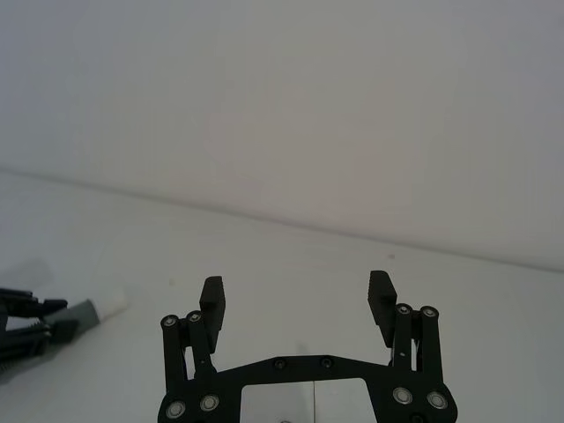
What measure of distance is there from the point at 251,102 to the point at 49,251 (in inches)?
12.28

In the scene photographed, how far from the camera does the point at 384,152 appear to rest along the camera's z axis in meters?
0.457

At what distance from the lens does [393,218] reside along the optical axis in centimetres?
50.6

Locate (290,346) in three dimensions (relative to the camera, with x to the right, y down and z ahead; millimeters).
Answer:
(10, 126, 322)

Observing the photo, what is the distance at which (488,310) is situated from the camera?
0.391 meters

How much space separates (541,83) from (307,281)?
350 mm

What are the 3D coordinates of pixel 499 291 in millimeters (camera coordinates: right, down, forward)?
(270, 98, 423)

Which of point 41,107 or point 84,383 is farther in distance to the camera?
point 41,107

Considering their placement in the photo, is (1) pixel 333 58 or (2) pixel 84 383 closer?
(2) pixel 84 383

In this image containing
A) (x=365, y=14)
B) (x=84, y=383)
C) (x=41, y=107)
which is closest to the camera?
(x=84, y=383)

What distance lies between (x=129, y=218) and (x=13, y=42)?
0.300m

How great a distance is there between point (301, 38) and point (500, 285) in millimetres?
390

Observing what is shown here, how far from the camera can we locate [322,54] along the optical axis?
0.408 metres

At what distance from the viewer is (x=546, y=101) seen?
398 millimetres

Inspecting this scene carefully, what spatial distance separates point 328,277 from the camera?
421 millimetres

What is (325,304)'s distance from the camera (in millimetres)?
379

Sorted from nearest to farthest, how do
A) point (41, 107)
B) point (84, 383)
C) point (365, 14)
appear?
point (84, 383), point (365, 14), point (41, 107)

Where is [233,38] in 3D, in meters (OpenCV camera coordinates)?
(-0.055, -0.207, 0.412)

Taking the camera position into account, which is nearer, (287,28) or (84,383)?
(84,383)

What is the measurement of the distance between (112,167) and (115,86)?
13.8 centimetres

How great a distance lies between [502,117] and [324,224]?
0.879ft

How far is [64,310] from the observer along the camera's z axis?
315 millimetres

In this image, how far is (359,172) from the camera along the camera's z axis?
47.6cm
